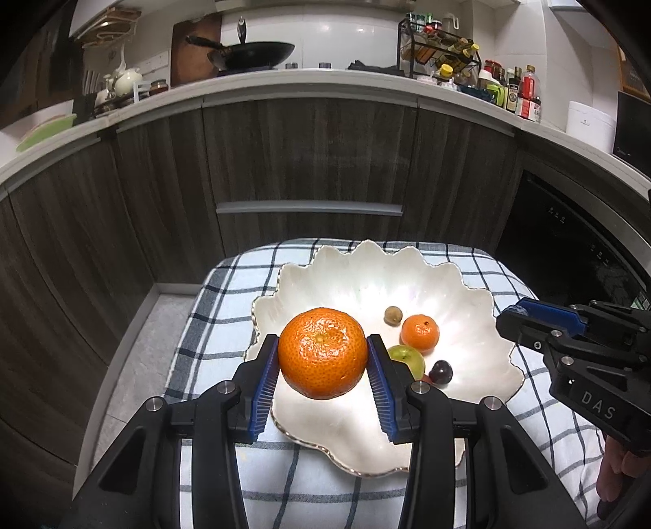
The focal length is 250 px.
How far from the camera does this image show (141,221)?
28.30 inches

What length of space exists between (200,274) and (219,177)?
0.41 meters

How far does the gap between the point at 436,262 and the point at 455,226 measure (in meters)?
0.45

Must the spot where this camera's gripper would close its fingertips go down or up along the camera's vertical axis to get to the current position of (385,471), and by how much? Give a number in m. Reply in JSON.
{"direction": "down", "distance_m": 0.095}

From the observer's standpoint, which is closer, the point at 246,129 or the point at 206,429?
the point at 206,429

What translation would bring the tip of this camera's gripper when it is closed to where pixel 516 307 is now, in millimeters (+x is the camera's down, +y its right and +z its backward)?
(-14, 132, -1)

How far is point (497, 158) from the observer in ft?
1.91

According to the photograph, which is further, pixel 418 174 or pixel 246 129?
pixel 418 174

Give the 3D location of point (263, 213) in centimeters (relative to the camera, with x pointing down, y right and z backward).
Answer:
(-19.4, -18.0, -72.9)

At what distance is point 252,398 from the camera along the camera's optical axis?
2.74 inches

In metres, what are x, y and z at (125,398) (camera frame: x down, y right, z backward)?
(0.414, -0.675, -0.580)

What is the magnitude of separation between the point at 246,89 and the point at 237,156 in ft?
0.65

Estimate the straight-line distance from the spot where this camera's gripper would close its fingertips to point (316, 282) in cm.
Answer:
17.7

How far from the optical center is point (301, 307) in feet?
0.94

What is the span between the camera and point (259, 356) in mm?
95

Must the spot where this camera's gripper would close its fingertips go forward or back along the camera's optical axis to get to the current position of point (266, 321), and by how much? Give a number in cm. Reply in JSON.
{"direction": "forward", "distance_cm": 10.7}

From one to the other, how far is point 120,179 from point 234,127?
465 millimetres

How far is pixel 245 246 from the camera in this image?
81.0 centimetres

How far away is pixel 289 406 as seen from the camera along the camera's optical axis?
0.18m

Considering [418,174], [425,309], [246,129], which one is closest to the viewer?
[425,309]

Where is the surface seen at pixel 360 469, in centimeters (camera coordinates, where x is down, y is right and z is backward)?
(12.4, 2.5, -12.5)

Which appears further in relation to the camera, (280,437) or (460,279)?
(460,279)

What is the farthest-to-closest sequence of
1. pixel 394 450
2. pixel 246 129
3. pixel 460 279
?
pixel 246 129
pixel 460 279
pixel 394 450

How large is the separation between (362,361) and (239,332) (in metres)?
0.22

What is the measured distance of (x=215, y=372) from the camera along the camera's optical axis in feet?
0.79

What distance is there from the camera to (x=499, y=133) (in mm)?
527

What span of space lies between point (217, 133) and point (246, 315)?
54.7 centimetres
